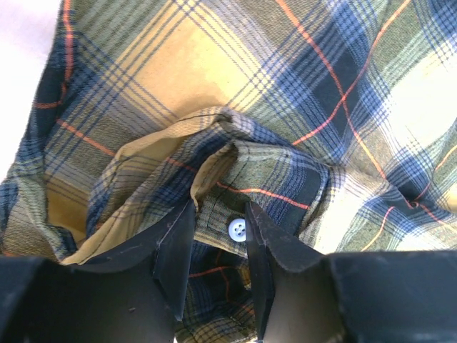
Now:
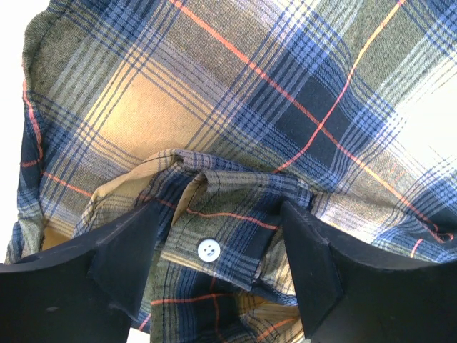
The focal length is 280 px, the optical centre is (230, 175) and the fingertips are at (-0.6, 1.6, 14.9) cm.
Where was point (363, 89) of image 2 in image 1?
[372, 70]
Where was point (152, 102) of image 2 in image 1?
[199, 51]
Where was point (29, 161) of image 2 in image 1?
[48, 102]
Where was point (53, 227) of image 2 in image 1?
[52, 189]
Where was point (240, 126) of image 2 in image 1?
[282, 88]
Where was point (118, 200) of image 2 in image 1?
[141, 162]
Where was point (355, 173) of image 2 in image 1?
[354, 147]
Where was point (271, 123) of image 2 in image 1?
[310, 89]
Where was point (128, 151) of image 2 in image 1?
[164, 103]
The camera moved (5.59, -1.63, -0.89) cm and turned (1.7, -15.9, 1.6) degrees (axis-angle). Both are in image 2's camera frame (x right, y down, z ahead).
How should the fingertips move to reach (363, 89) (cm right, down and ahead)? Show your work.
Match in image 1: (372, 70)
Lens distortion: small
With the camera's turn undone = (372, 70) rotated by (-1.7, 15.9, -1.6) degrees = (483, 53)
Parallax in x = 483 − 363 = 120 px
Pixels from centre = 483 − 230 = 253 px
Depth = (focal length × move right − pixels from centre × move ahead) / parallax = (280 × 5.59 − 253 × (-0.89)) / 120 = (1565.2 − (-225.17)) / 120 = 1790.37 / 120 = 14.9 cm
Right of the camera = (x − centre x) × depth / focal length = (363 − 230) × 14.9 / 280 = 7.1 cm
Down from the camera = (y − centre y) × depth / focal length = (89 − 175) × 14.9 / 280 = -4.6 cm
Offset = (right, down, depth) − fingertips = (7.1, -4.6, 14.9) − (-0.6, 1.6, 14.9) = (7.7, -6.2, 0.0) cm
Between the fingers? no
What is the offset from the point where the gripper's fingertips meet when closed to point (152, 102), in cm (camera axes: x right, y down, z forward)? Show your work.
Match in image 1: (199, 51)
Lens distortion: small
With the camera's turn undone = (199, 51) rotated by (-1.7, 15.9, -1.6) degrees = (274, 60)
Parallax in x = 274 − 152 = 122 px
Pixels from centre = 274 − 230 = 44 px
Depth = (focal length × move right − pixels from centre × move ahead) / parallax = (280 × 5.59 − 44 × (-0.89)) / 122 = (1565.2 − (-39.16)) / 122 = 1604.36 / 122 = 13.2 cm
Right of the camera = (x − centre x) × depth / focal length = (152 − 230) × 13.2 / 280 = -3.7 cm
Down from the camera = (y − centre y) × depth / focal length = (102 − 175) × 13.2 / 280 = -3.4 cm
Offset = (right, down, depth) − fingertips = (-3.7, -3.4, 13.2) − (-0.6, 1.6, 14.9) = (-3.1, -5.0, -1.7) cm
Between the fingers? no
